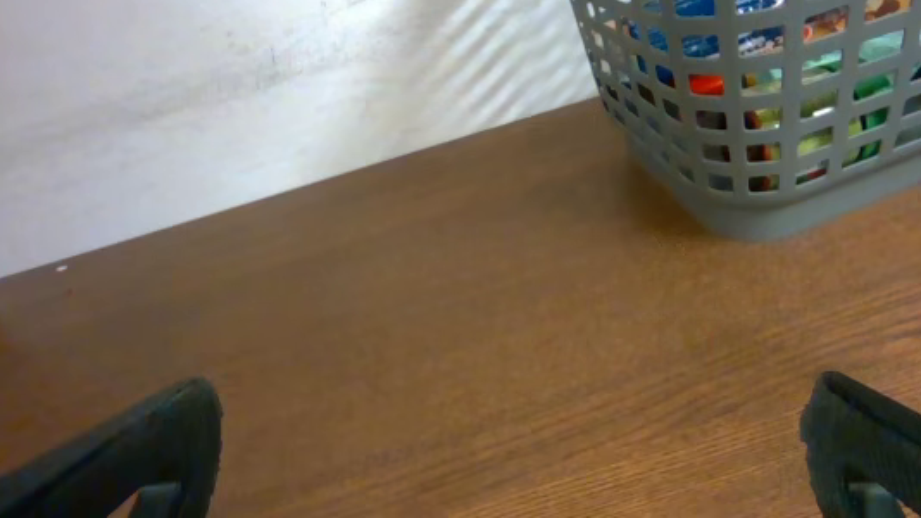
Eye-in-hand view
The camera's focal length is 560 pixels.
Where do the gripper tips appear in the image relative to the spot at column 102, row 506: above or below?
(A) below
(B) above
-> B
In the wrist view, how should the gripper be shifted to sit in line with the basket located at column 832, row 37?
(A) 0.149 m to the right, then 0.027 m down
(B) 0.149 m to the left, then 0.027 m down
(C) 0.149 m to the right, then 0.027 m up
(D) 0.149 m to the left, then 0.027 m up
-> C
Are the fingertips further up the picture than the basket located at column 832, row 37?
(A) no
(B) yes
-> A
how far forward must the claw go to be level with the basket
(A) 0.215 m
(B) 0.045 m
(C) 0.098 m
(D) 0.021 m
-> A
